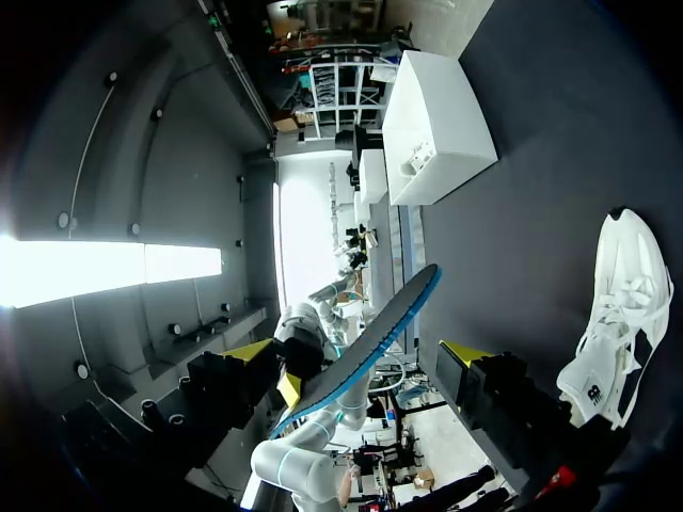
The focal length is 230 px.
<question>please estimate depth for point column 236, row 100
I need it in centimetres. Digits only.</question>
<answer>257</answer>
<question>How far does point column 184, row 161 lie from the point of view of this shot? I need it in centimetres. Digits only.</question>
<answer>233</answer>
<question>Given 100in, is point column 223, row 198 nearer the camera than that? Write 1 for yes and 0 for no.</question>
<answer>0</answer>
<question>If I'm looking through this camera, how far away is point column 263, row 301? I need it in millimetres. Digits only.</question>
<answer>4681</answer>
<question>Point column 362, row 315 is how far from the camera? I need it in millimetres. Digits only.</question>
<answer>4514</answer>
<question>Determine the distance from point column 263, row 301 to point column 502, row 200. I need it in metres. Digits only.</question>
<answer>5.05</answer>
